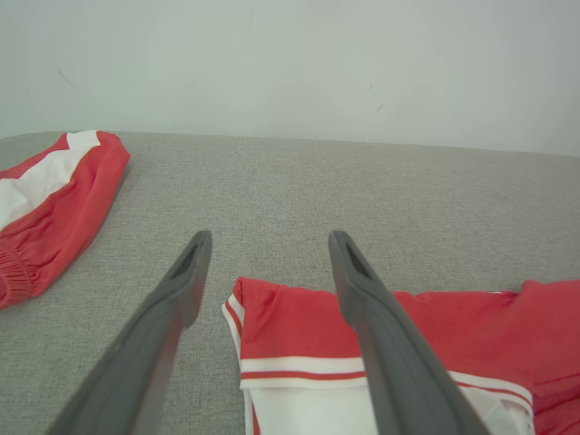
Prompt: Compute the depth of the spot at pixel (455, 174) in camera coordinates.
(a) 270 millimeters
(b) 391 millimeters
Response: (b)

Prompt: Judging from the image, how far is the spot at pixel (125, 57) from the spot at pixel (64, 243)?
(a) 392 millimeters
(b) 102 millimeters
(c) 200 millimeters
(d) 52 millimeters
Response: (a)

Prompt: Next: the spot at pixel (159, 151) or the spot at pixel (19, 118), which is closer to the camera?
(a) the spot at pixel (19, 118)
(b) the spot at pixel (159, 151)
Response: (b)

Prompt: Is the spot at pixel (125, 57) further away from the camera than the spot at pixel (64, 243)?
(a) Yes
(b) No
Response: (a)

